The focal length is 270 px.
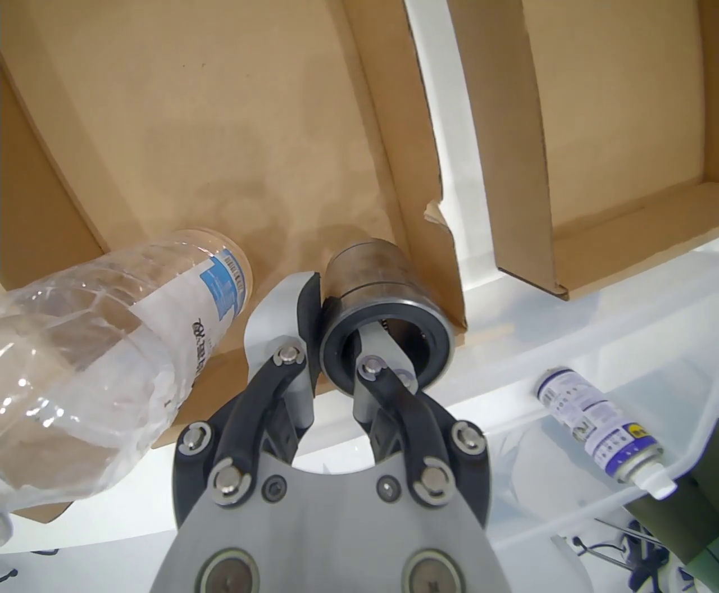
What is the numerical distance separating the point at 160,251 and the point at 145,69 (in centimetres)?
11.6

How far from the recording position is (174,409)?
95mm

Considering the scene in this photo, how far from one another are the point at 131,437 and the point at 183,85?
0.181m

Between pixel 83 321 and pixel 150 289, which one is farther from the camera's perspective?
pixel 150 289

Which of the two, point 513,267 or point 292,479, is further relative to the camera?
point 513,267

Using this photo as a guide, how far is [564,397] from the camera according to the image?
231mm

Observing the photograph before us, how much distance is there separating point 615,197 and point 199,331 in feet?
0.974

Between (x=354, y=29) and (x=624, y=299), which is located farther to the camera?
(x=624, y=299)

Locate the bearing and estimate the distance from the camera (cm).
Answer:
(382, 291), 11.0 cm

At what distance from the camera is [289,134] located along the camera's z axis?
0.529 feet

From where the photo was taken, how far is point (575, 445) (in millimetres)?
245

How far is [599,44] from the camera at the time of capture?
151 mm

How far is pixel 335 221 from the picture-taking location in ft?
0.603

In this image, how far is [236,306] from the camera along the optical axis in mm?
153

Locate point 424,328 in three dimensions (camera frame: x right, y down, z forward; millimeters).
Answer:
(35, 12, 111)

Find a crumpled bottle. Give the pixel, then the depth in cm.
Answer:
[112,360], 6.9 cm

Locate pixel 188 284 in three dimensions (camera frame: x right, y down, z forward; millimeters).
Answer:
(-62, -6, 108)

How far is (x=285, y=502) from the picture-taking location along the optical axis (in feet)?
0.187

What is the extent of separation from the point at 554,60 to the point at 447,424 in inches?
9.05

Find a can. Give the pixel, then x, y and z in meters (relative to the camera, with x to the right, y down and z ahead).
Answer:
(600, 422), at (0.208, 0.098, 0.200)
